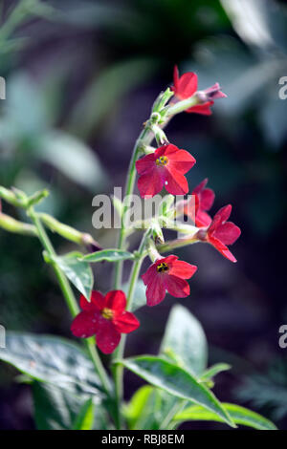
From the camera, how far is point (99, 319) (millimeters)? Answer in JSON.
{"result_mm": 420}
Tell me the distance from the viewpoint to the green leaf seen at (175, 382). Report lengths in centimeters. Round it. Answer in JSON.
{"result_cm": 43}
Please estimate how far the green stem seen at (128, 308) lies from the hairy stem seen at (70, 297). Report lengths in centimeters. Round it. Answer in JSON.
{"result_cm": 4}
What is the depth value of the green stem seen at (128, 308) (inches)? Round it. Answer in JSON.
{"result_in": 17}
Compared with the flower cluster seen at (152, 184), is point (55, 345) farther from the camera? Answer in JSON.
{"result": true}
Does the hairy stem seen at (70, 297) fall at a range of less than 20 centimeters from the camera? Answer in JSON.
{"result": false}
